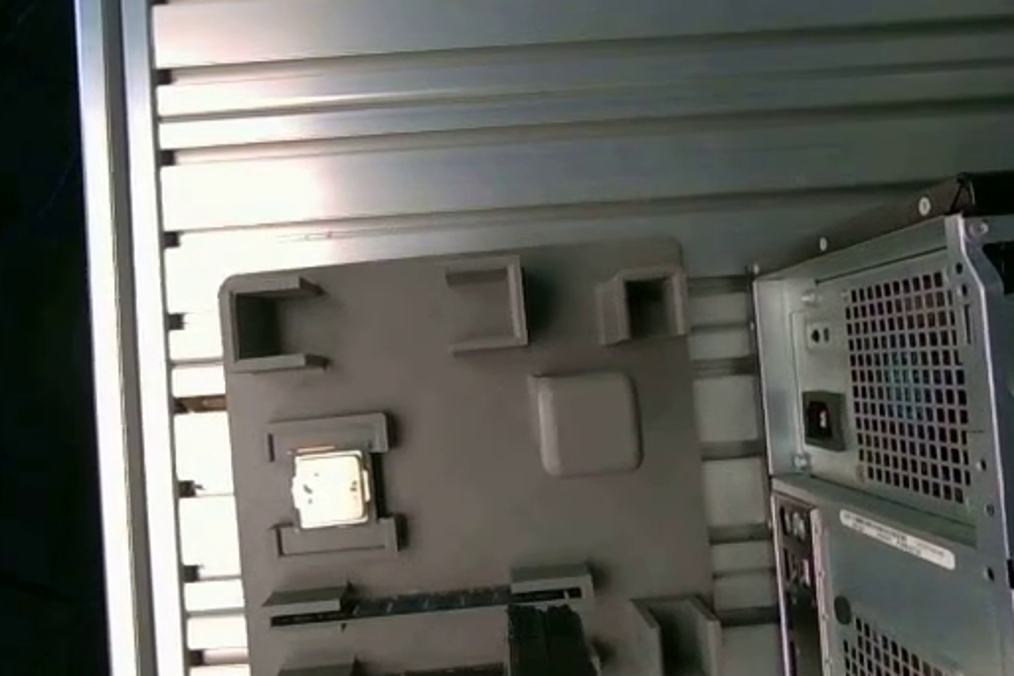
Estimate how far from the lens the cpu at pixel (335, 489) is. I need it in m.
0.353
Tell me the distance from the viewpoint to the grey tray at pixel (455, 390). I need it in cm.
36.8
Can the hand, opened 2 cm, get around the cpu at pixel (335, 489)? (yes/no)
No.
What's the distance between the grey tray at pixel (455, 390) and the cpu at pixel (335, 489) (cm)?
7.1
